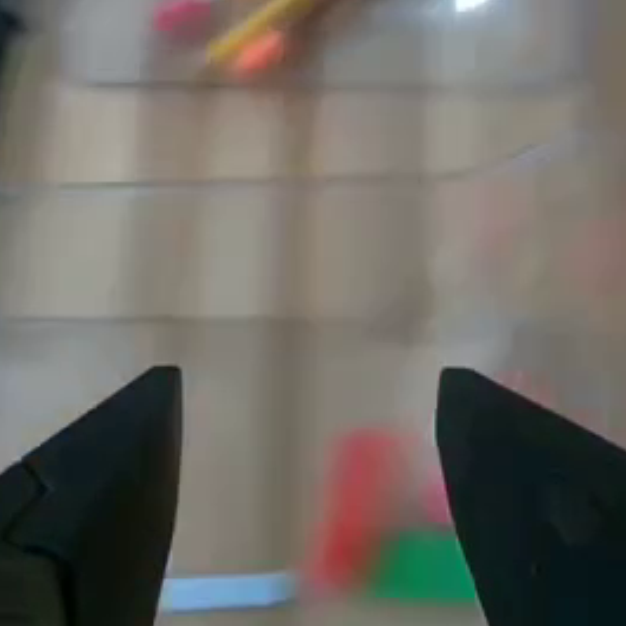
In the real world, the longest dimension of the red eraser at (x=367, y=459) is about 5.1 cm.
A gripper closing on the red eraser at (x=367, y=459) needs an opening of about 1.9 cm.
